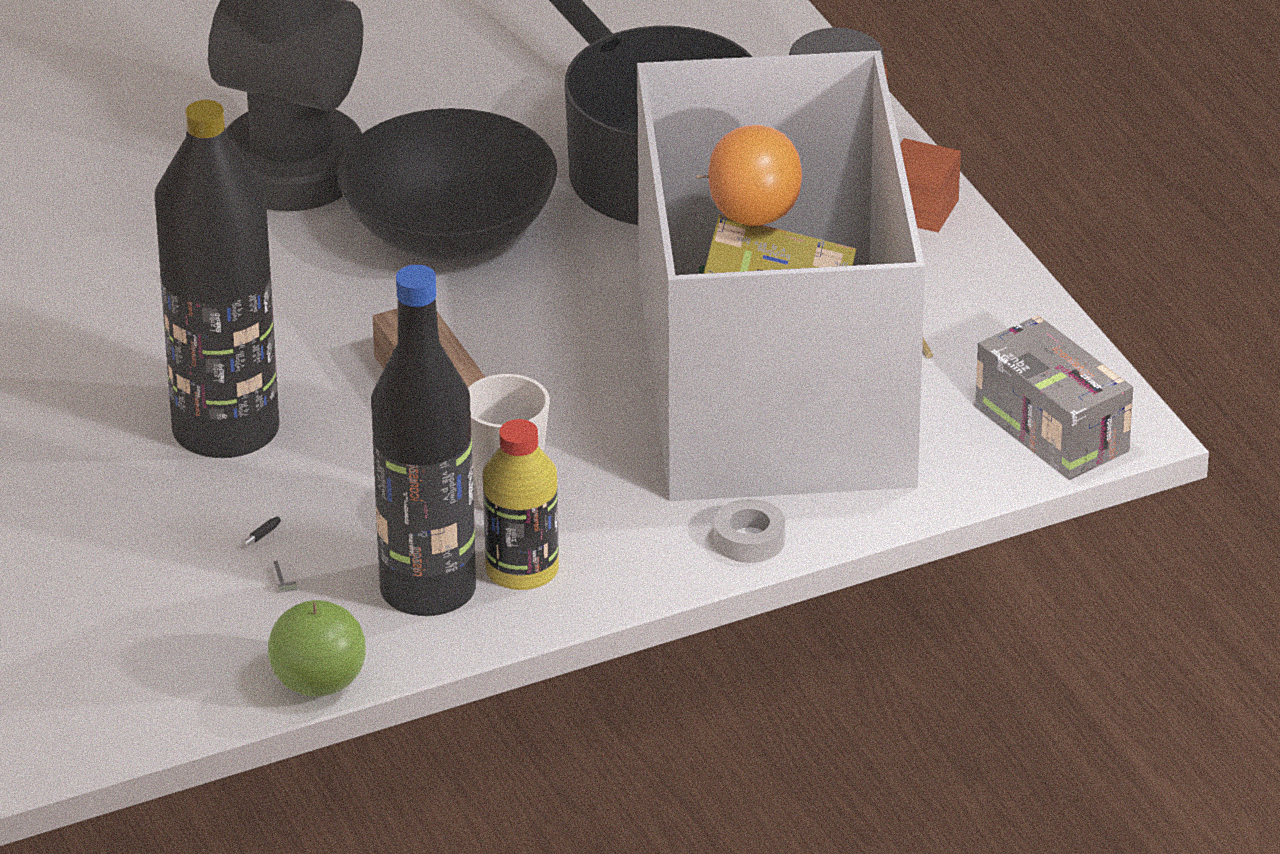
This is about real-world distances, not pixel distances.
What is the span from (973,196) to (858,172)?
0.597ft

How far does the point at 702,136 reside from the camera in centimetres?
454.3

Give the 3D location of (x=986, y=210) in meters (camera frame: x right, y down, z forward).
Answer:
(0.297, -0.185, 4.710)

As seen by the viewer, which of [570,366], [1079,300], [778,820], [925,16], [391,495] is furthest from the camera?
[925,16]

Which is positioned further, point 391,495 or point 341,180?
point 341,180

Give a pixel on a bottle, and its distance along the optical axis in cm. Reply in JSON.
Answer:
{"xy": [423, 463], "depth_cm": 419.5}

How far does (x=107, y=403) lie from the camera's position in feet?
14.780

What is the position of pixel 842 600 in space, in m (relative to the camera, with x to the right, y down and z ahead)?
(0.199, 0.171, 5.415)

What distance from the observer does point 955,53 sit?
242.88 inches

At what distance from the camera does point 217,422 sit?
174.18 inches

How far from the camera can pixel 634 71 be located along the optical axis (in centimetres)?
478.6

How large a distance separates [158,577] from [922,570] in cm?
130.2

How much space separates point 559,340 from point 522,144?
0.730 ft

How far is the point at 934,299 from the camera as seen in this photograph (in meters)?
4.610

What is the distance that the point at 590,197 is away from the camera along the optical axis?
471.0cm

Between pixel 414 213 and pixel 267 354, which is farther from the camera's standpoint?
pixel 414 213

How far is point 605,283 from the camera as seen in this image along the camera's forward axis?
15.193ft

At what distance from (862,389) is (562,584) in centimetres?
28.3
